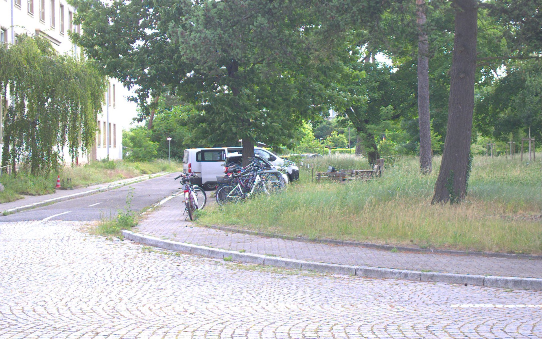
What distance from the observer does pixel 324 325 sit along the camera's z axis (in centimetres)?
836

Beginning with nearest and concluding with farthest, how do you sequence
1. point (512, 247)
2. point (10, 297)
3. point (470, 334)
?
point (470, 334)
point (10, 297)
point (512, 247)

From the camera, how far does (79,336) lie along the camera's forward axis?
7.93 m

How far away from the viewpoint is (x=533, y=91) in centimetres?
5794

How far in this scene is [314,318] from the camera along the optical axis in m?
8.68

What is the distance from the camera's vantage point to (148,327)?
27.4ft

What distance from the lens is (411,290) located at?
35.8ft

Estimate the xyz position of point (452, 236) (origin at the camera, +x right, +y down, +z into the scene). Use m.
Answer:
(2.79, 1.06, 14.73)

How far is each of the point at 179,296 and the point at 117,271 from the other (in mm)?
2594

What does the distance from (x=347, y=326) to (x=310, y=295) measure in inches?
85.8

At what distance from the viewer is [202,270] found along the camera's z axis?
42.0 feet

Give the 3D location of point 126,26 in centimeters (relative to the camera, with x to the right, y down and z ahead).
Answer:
(-483, -470, 3280)

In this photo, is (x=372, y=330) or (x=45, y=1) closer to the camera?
(x=372, y=330)

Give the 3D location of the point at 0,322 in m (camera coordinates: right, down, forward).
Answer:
(-2.38, 1.38, 8.57)

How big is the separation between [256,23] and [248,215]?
411 centimetres

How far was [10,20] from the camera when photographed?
46842mm

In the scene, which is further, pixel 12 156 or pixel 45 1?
pixel 45 1

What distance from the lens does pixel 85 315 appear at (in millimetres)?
8992

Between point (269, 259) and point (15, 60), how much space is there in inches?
1225

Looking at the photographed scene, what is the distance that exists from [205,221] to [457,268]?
8.72 meters

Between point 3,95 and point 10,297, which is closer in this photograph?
point 10,297

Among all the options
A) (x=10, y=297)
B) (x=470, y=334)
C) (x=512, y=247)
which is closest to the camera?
(x=470, y=334)

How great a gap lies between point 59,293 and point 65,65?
34.0 metres
